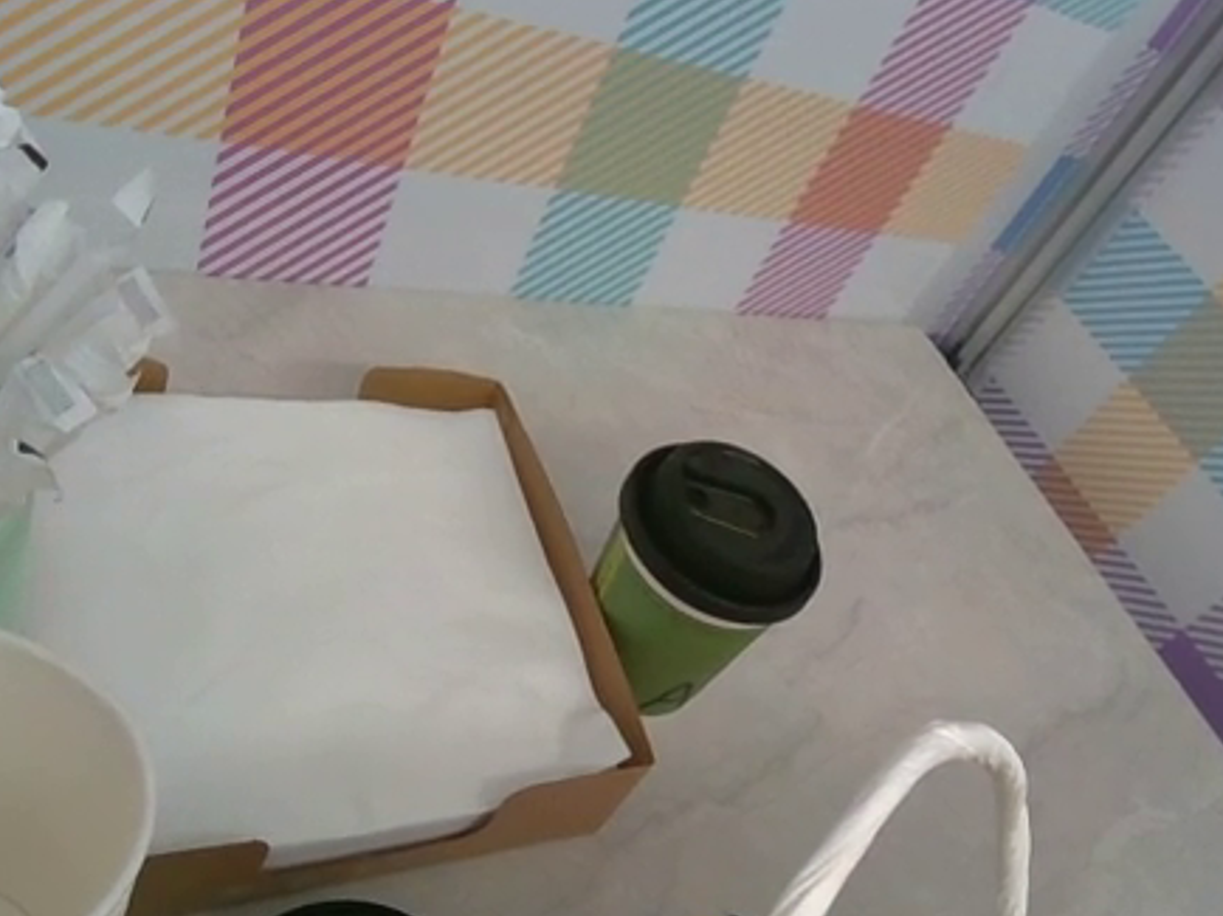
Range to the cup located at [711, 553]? 42 cm
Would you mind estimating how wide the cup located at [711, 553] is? 9 cm
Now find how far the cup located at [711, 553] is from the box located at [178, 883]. 21 cm
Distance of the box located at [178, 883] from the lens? 34 cm
